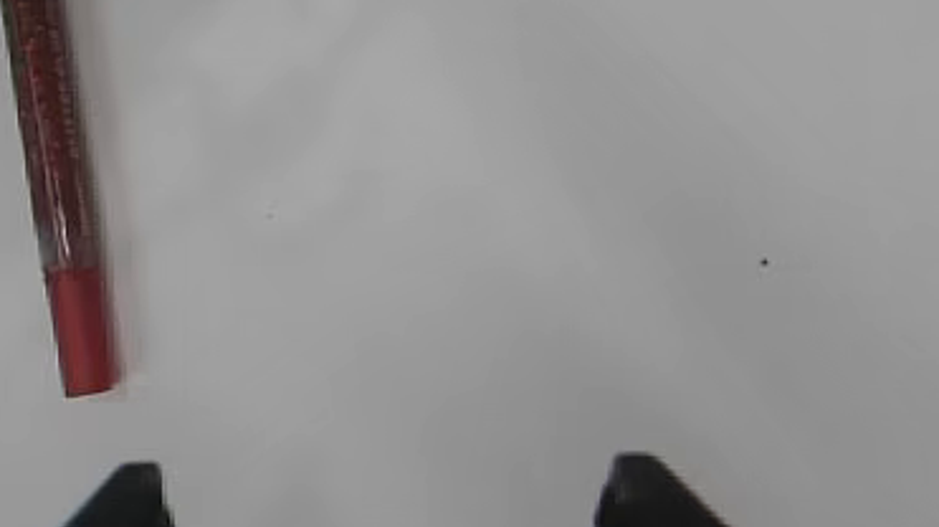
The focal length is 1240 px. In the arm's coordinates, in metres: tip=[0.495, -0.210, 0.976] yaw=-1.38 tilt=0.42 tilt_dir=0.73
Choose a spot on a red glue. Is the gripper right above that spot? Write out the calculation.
Red glue: at (54, 176)
Going straight down, the gripper lands at: (532, 279)
Gap right in the image ≈ -0.121 m
Gap up in the image ≈ 0.025 m
Image right, in the arm's axes = (cos(yaw), sin(yaw)) = (cos(-1.38), sin(-1.38)) = (0.190, -0.982)
Image up, in the arm's axes = (-sin(yaw), cos(yaw)) = (0.982, 0.190)
Move = gap right × image right + gap up × image up = -0.121 × (0.190, -0.982) + 0.025 × (0.982, 0.190) = (0.002, 0.124) m
Goal = tip + move = (0.495, -0.210) + (0.002, 0.124) = (0.497, -0.086) m
Distance to move = √(0.002² + 0.124²) = 0.124 m
Lined up (within 0.02 m)? 0.124 ≥ 0.02, so no
